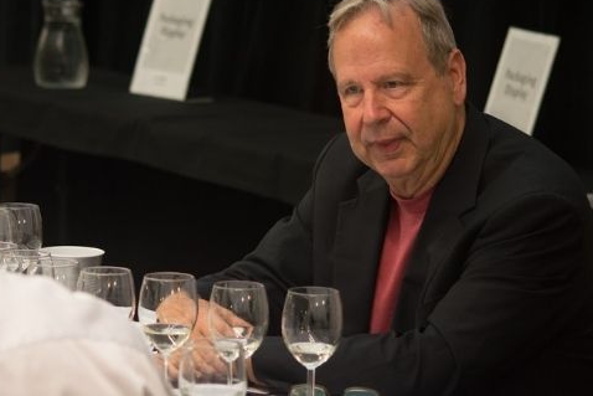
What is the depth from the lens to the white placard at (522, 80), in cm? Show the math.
Edges: (537, 32), (509, 124)
Physical size parallel to the image plane ≈ 28.0 cm
Size in pixels = √((537 - 509)² + (124 - 32)²) = 96 px
Focal length ≈ 2510 px
Depth = focal length · physical size / size in pixels = 2510 · 28.0 / 96 = 732.1 cm
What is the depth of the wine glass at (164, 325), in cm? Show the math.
Edges: (175, 272), (165, 379)
Physical size parallel to the image plane ≈ 18.2 cm
Size in pixels = √((175 - 165)² + (379 - 272)²) = 107 px
Depth = focal length · physical size / size in pixels = 2510 · 18.2 / 107 = 426.9 cm
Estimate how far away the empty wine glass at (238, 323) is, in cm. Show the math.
Edges: (249, 281), (249, 369)
Physical size parallel to the image plane ≈ 14.7 cm
Size in pixels = 369 - 281 = 88 px
Depth = focal length · physical size / size in pixels = 2510 · 14.7 / 88 = 419.3 cm
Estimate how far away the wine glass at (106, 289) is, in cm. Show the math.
Edges: (80, 270), (135, 302)
Physical size parallel to the image plane ≈ 10.9 cm
Size in pixels = √((135 - 80)² + (302 - 270)²) = 64 px
Depth = focal length · physical size / size in pixels = 2510 · 10.9 / 64 = 427.5 cm
